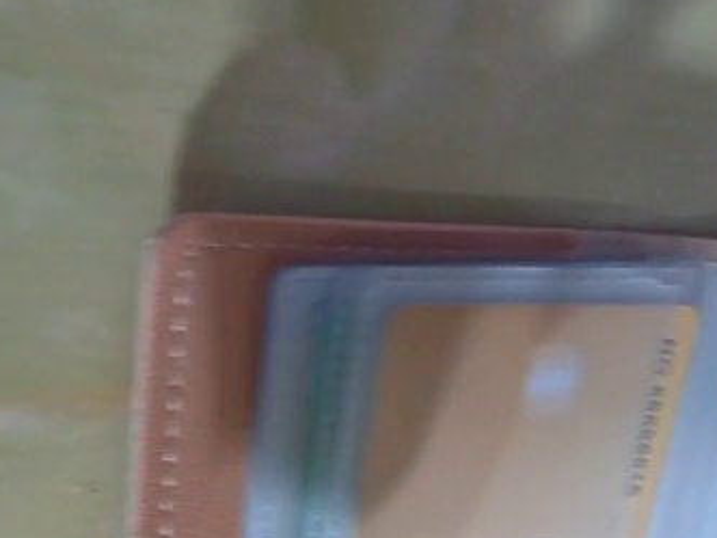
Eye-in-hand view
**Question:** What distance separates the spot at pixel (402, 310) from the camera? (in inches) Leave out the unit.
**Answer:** 3.8

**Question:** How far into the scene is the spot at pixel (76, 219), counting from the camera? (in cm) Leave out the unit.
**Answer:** 8.7

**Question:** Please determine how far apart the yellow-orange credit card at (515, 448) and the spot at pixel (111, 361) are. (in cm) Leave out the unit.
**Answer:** 5.2

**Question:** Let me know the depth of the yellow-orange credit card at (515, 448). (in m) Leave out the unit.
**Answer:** 0.109

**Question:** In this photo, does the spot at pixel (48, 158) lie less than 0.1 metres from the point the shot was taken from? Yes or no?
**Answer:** Yes

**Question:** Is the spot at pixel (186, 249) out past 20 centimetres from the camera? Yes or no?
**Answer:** No

